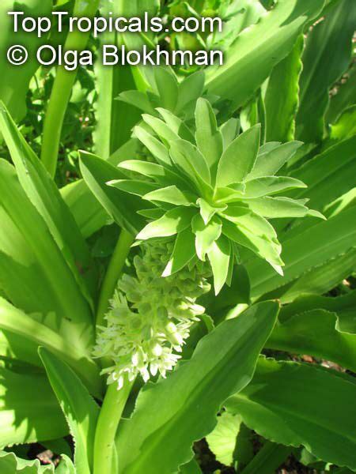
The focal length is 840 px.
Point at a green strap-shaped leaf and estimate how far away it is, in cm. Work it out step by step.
Location: (193, 395)
Edge pixels: (125, 472), (275, 303)
Apparent span = sqrt((275 - 125)^2 + (472 - 303)^2) = 226 px
Real span: about 18.3 cm
Distance from the camera = focal length * real span / apparent span = 840 * 18.3 / 226 = 68.0 cm
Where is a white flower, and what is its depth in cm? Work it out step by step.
Location: (150, 318)
Edge pixels: (117, 386), (166, 246)
Apparent span = sqrt((166 - 117)^2 + (386 - 246)^2) = 148 px
Real span: about 10.5 cm
Distance from the camera = focal length * real span / apparent span = 840 * 10.5 / 148 = 59.6 cm
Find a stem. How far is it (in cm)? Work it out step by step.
Location: (113, 273)
Edge pixels: (96, 325), (127, 232)
Apparent span = sqrt((127 - 96)^2 + (325 - 232)^2) = 98 px
Real span: about 8.9 cm
Distance from the camera = focal length * real span / apparent span = 840 * 8.9 / 98 = 76.3 cm
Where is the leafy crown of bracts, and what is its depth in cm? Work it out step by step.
Location: (211, 189)
Edge pixels: (135, 134), (281, 246)
Apparent span = sqrt((281 - 135)^2 + (246 - 134)^2) = 184 px
Real span: about 11.9 cm
Distance from the camera = focal length * real span / apparent span = 840 * 11.9 / 184 = 54.3 cm
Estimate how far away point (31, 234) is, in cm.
74.0
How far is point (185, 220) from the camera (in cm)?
53.9
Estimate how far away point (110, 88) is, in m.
0.830
